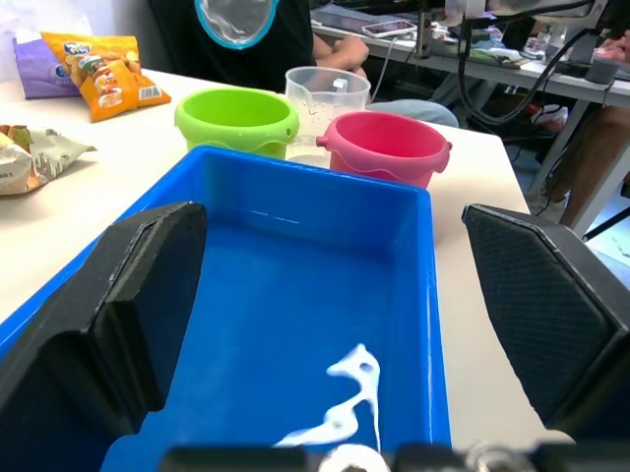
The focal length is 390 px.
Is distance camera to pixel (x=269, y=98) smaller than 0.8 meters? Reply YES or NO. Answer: YES
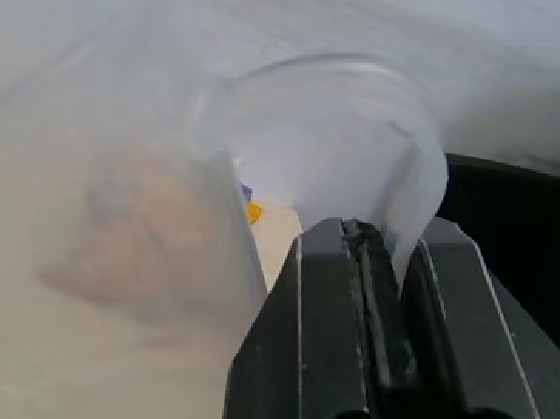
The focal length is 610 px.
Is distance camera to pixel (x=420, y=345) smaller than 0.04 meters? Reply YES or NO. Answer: NO
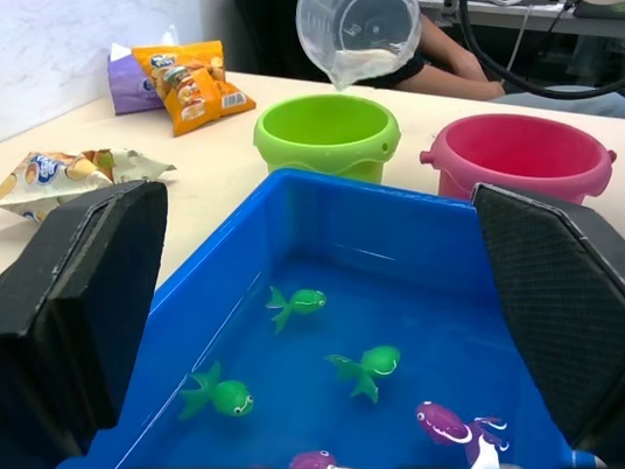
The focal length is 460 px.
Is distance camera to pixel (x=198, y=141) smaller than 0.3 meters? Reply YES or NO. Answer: NO
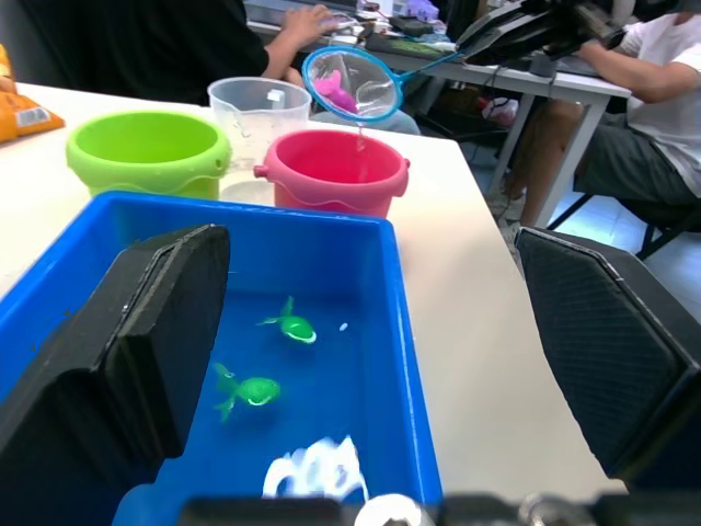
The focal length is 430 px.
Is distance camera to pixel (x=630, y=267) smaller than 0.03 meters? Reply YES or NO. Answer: NO
